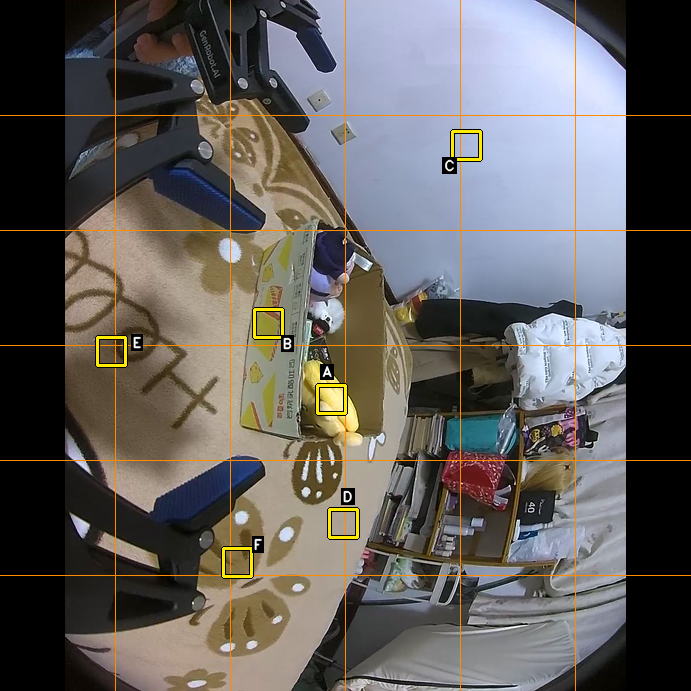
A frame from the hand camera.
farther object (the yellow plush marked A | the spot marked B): spot marked B
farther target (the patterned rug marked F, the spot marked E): patterned rug marked F
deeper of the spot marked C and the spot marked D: spot marked C
